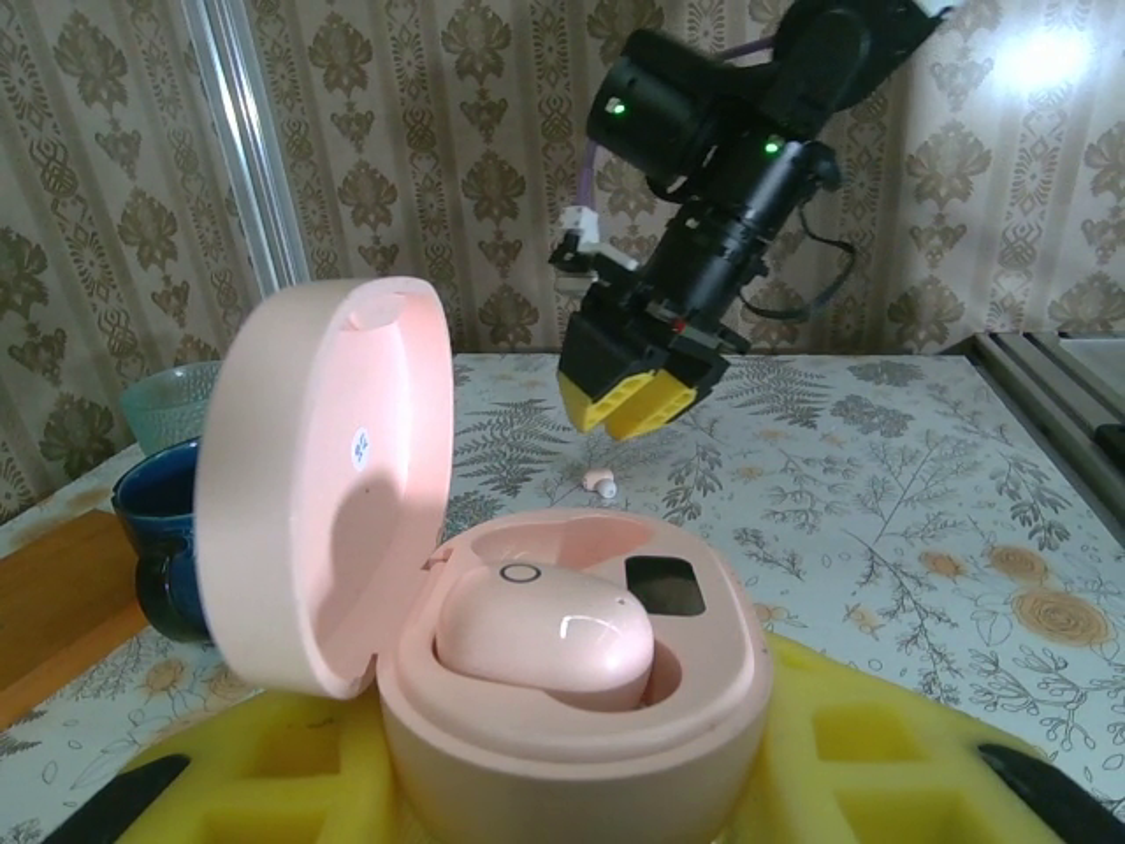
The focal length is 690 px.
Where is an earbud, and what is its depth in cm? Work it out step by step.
Pixel: (559, 632)
Edge pixels: (443, 602), (653, 658)
Apparent span = √((653 - 443)² + (658 - 602)²) = 217 px
Real span ≈ 2.1 cm
Distance = focal length × real span / apparent span = 690 × 2.1 / 217 = 6.7 cm
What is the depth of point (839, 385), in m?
0.577
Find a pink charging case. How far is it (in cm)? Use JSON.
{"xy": [494, 772], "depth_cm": 5.3}
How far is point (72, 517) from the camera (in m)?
0.478
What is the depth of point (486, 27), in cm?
62.9
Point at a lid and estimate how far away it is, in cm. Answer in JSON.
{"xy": [354, 373], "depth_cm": 8.3}
